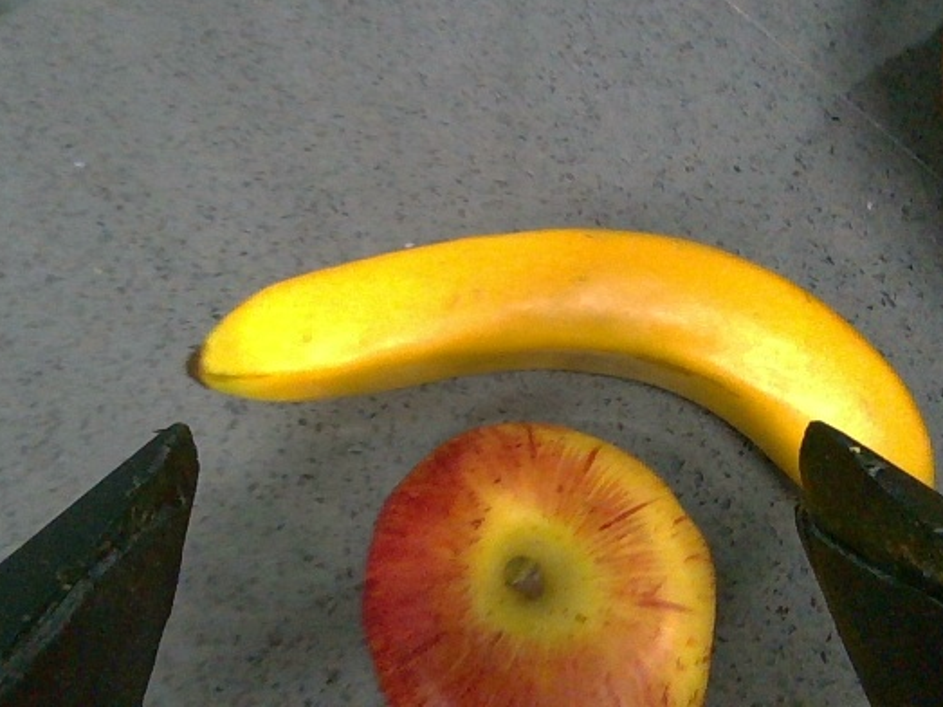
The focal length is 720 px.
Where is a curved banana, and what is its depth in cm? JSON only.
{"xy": [675, 314], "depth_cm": 17.6}
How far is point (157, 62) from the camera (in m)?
0.29
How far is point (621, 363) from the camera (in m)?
0.19
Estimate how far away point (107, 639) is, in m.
0.08
